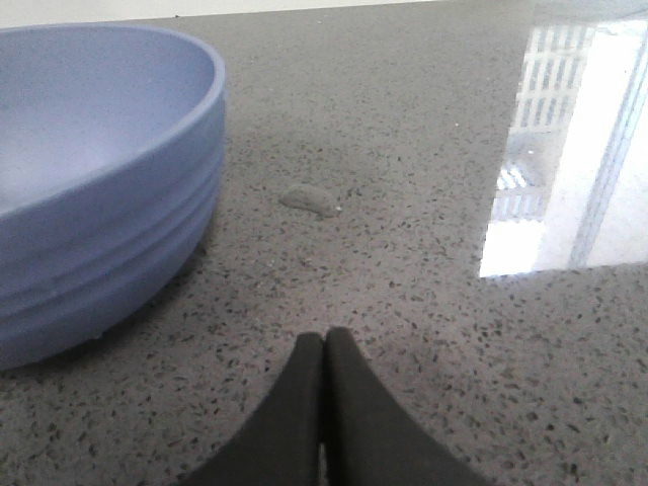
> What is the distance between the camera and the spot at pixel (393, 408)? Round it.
Looking through the camera, the spot at pixel (393, 408) is about 3 inches away.
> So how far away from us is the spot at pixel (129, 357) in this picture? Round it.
Along the camera's viewing axis, the spot at pixel (129, 357) is 6 inches out.
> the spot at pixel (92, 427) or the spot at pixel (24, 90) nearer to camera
Depth-wise, of the spot at pixel (92, 427) and the spot at pixel (24, 90), the nearer is the spot at pixel (92, 427).
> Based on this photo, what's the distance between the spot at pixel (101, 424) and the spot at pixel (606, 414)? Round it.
Measured in 3D, the distance from the spot at pixel (101, 424) to the spot at pixel (606, 414) is 6 inches.
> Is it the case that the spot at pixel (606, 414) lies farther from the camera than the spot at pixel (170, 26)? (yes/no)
No.
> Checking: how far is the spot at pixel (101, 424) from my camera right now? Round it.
Relative to the camera, the spot at pixel (101, 424) sits at a depth of 6 inches.
